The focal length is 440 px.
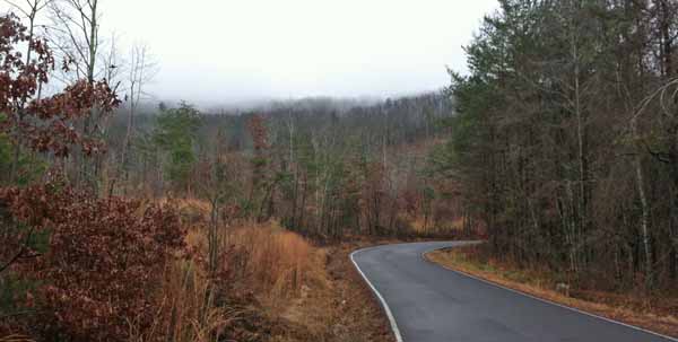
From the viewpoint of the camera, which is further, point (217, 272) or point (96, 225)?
point (217, 272)

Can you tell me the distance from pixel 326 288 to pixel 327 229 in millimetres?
27557

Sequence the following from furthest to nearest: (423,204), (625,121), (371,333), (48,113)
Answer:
(423,204) → (625,121) → (371,333) → (48,113)

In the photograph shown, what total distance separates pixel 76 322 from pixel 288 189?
38606mm

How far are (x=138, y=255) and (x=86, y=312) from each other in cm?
97

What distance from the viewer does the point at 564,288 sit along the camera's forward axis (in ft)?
48.5

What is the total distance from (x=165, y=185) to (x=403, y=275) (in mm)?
10690

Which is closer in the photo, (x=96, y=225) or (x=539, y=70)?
(x=96, y=225)

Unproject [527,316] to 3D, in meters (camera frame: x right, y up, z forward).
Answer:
(4.23, -3.28, 9.88)

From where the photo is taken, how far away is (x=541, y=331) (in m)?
8.51

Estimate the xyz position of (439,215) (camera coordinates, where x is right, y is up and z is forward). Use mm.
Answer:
(12052, -5311, 52906)

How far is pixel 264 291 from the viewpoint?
433 inches

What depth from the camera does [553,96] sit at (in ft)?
65.0

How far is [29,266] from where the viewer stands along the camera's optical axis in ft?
13.8

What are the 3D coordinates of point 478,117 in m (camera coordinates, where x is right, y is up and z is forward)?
(8.10, 3.08, 25.47)

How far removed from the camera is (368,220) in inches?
1863

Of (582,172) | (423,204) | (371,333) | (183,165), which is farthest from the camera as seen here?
(423,204)

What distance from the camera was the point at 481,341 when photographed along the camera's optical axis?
7871mm

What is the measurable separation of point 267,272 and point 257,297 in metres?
2.90

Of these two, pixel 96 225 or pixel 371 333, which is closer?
pixel 96 225

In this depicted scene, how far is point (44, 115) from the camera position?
4340 mm

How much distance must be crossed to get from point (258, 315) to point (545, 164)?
1682 centimetres

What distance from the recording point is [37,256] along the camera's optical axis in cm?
423
